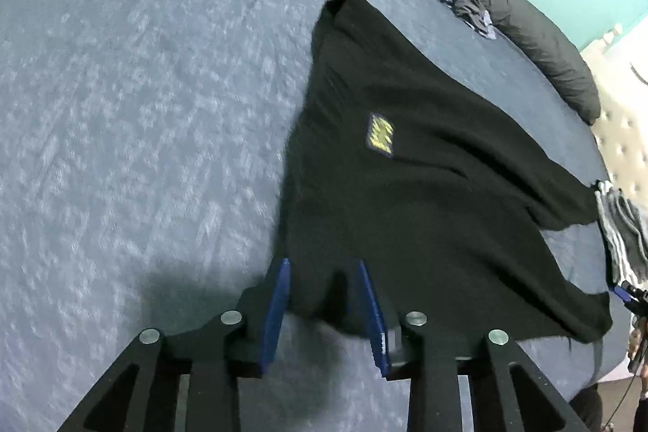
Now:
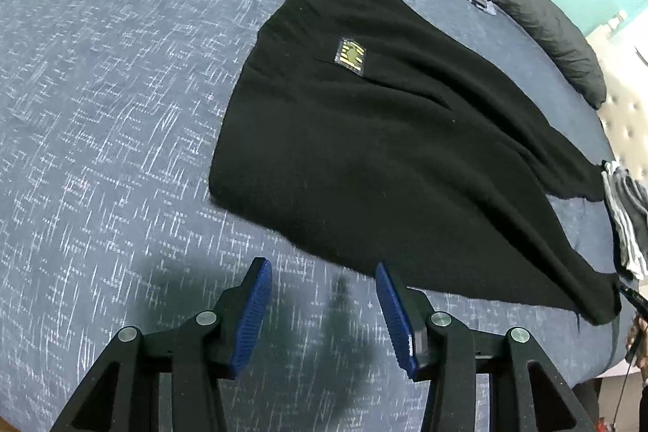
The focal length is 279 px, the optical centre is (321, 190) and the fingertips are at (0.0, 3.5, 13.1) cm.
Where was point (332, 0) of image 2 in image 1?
[360, 67]
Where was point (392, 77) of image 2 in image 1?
[417, 153]
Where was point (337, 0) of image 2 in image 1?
[365, 67]
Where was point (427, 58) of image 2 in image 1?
[447, 124]
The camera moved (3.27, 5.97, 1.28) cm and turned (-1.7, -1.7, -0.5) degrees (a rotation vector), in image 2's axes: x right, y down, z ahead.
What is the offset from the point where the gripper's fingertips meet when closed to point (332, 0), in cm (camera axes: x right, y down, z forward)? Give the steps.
Match in image 1: (360, 67)
Lens distortion: too large to triangulate
Depth by eye ≈ 23.5 cm
Right of the camera ≈ 1.1 cm
Down from the camera ≈ -19.4 cm
From the fingertips = (right, down, depth) − fingertips = (1.1, -19.4, 23.5) − (0.0, 3.5, 13.1) = (1.1, -22.9, 10.4) cm
Between the fingers? no
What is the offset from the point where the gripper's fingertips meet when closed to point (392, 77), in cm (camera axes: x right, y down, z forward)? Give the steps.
Match in image 1: (417, 153)
Lens distortion: too large to triangulate
Depth by eye ≈ 22.5 cm
Right of the camera ≈ 6.2 cm
Down from the camera ≈ -10.0 cm
From the fingertips = (right, down, depth) − fingertips = (6.2, -10.0, 22.5) − (0.0, 3.5, 13.1) = (6.2, -13.5, 9.4) cm
Between the fingers? no
